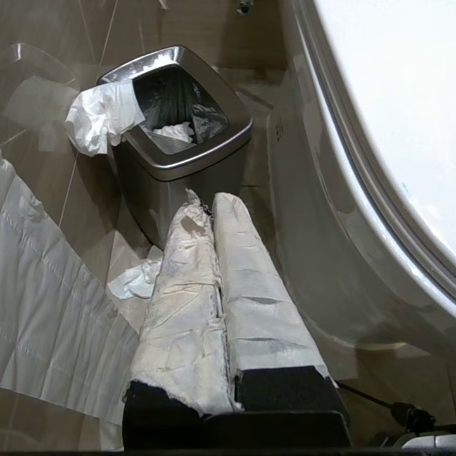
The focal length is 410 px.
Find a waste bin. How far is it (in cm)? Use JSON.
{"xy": [165, 165], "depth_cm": 56.8}
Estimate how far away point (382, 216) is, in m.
0.364
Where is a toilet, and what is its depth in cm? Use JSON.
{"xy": [421, 125], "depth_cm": 36.6}
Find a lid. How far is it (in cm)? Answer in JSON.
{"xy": [177, 81], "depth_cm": 69.8}
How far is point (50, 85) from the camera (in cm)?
49.9
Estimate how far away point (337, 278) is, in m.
0.640
